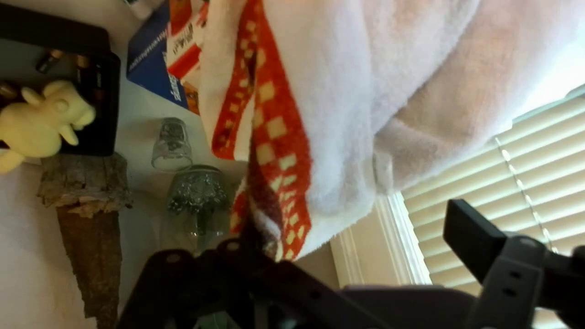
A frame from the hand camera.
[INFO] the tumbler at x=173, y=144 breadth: 45 millimeters.
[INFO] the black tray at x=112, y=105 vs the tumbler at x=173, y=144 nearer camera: The black tray.
